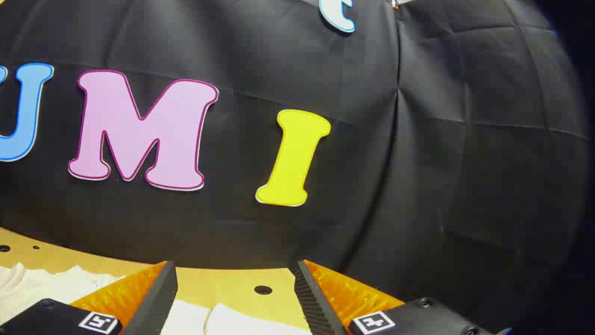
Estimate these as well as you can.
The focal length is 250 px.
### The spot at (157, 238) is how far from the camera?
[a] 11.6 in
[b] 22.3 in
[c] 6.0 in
[b] 22.3 in

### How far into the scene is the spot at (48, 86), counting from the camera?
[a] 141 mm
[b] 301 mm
[b] 301 mm

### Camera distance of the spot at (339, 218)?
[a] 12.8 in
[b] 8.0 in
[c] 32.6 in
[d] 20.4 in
[c] 32.6 in

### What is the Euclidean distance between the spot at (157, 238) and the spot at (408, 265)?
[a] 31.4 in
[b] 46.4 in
[a] 31.4 in

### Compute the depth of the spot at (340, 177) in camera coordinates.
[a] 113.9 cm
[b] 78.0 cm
[b] 78.0 cm

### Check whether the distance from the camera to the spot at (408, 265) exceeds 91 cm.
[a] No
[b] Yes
[a] No

